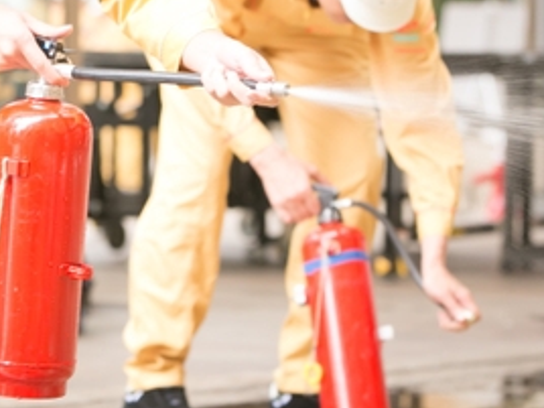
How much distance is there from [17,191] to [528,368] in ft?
19.9

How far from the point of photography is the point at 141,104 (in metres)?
17.9

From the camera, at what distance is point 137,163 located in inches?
873

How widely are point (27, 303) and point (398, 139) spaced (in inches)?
119

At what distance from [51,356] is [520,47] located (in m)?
15.2

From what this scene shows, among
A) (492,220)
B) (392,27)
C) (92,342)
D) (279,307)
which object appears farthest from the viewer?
(492,220)

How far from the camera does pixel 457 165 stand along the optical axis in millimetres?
9839

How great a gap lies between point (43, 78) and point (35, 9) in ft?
62.6

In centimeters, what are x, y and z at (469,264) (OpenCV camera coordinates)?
(99, 30, 1977)

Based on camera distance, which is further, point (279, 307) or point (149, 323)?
point (279, 307)

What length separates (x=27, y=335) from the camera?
7027 millimetres

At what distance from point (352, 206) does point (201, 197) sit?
46cm

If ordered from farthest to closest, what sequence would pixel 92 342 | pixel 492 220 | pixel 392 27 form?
pixel 492 220 → pixel 92 342 → pixel 392 27

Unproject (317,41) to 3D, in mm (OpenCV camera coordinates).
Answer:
(121, -431, 10452)

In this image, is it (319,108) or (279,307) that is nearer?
(319,108)

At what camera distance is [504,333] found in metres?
14.5

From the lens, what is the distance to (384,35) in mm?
9871

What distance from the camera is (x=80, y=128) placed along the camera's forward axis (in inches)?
280

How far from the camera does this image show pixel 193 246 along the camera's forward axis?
10355 mm

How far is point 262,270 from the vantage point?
19180 mm

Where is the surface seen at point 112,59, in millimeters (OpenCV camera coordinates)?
(-698, -632, 17251)

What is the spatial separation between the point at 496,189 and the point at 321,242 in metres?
10.4
